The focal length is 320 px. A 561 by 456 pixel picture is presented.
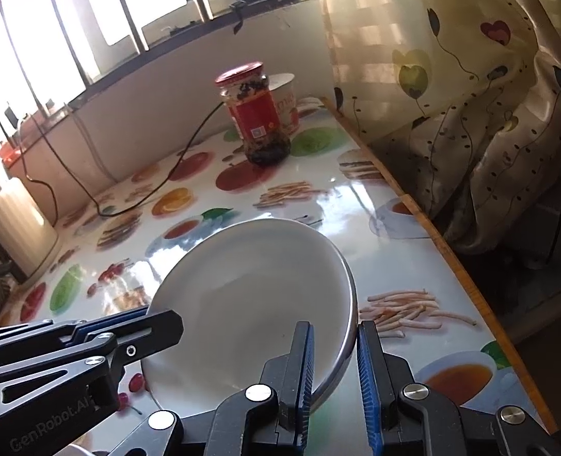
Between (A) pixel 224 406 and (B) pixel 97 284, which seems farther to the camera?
(B) pixel 97 284

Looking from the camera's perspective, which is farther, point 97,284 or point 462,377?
point 97,284

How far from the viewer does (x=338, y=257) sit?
13.5 centimetres

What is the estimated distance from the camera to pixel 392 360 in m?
0.089

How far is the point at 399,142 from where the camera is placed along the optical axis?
0.479 m

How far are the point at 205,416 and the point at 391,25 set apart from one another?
1.511 feet

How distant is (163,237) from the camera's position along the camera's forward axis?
15.33 inches

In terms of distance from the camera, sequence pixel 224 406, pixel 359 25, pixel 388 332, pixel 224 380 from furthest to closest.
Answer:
pixel 359 25 > pixel 388 332 > pixel 224 380 > pixel 224 406

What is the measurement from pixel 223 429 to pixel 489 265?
0.611 metres

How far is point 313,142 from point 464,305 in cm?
32.1

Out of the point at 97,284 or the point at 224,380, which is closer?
the point at 224,380

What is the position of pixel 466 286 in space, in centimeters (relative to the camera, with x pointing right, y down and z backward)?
(13.1, 4.1, -19.4)

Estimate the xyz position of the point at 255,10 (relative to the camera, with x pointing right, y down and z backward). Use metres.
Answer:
(-0.064, -0.406, -0.493)

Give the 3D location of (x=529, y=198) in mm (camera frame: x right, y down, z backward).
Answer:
(364, -51, -364)

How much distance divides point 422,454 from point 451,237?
46.7 centimetres

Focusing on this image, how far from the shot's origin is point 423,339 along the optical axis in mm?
179

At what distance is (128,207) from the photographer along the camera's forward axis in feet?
1.703

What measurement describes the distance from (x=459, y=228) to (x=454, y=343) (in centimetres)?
33.2

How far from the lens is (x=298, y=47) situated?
539 mm

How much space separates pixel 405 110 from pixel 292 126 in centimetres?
17.6

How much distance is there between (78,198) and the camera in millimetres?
656

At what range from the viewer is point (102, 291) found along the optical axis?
35.7 cm

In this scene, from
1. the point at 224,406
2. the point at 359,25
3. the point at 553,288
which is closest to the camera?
the point at 224,406
